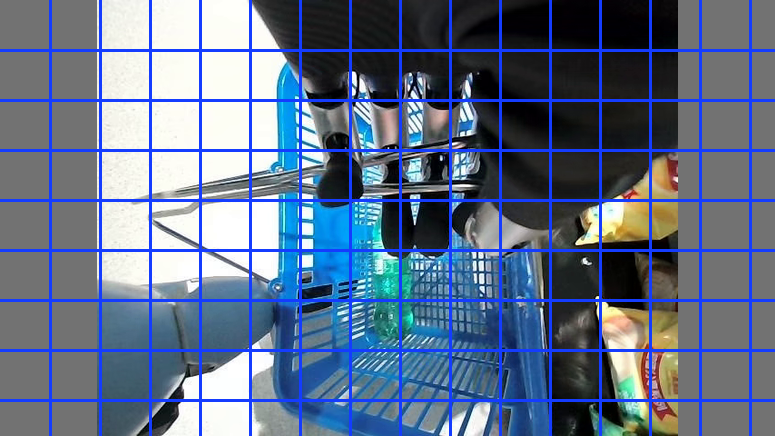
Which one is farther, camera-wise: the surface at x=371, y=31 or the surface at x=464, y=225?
Of the surface at x=371, y=31 and the surface at x=464, y=225, the one farther from the camera is the surface at x=464, y=225.

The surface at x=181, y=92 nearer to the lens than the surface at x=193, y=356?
No.

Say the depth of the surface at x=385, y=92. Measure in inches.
The camera's distance to the surface at x=385, y=92 comes out to 4.7 inches.

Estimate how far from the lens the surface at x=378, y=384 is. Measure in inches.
Measured from the camera, the surface at x=378, y=384 is 12.7 inches away.

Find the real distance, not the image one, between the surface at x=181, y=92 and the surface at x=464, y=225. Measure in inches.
The straight-line distance between the surface at x=181, y=92 and the surface at x=464, y=225 is 26.2 inches.

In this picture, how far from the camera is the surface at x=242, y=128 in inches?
In camera coordinates, the surface at x=242, y=128 has a depth of 21.3 inches.

